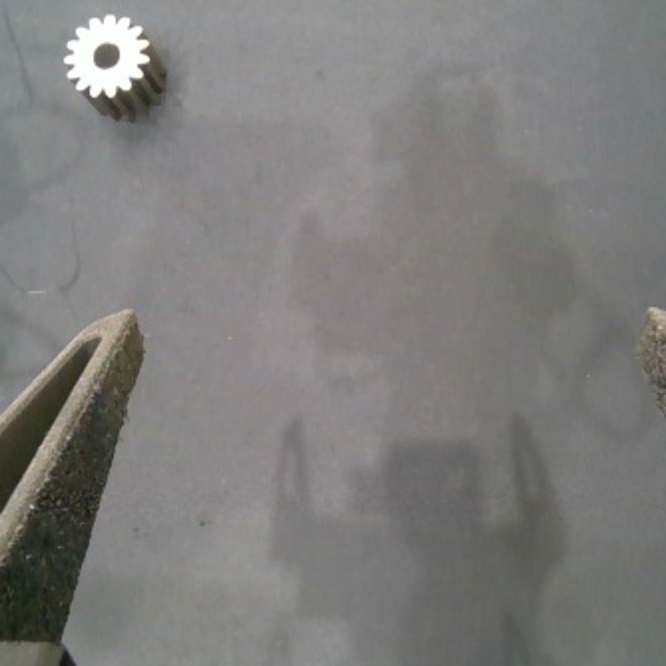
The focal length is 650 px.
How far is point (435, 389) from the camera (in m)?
0.299
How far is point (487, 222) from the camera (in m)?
0.304
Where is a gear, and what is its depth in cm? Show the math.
Pixel: (114, 60)
Edges: (83, 91), (150, 44)
Span in pixels = √((150 − 83)² + (91 − 44)²) = 82 px
Physical span ≈ 3.9 cm
Depth = focal length × physical span / span in pixels = 650 × 3.9 / 82 = 30.9 cm
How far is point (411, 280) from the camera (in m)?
0.305
